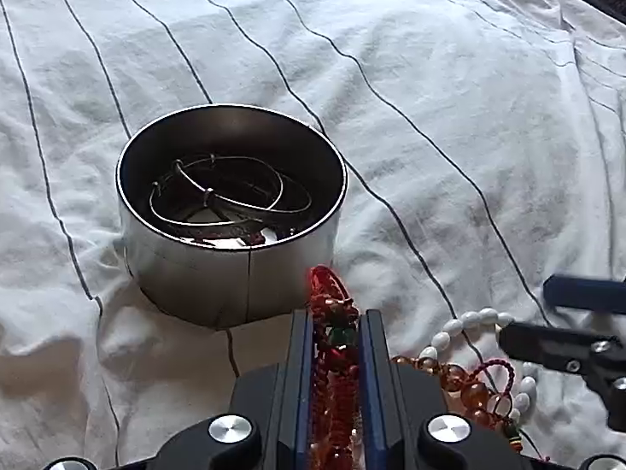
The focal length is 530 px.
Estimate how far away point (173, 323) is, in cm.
19.4
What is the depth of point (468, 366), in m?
0.22
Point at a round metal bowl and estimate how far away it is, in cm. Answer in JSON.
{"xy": [214, 287], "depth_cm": 19.5}
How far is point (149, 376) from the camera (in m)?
0.18
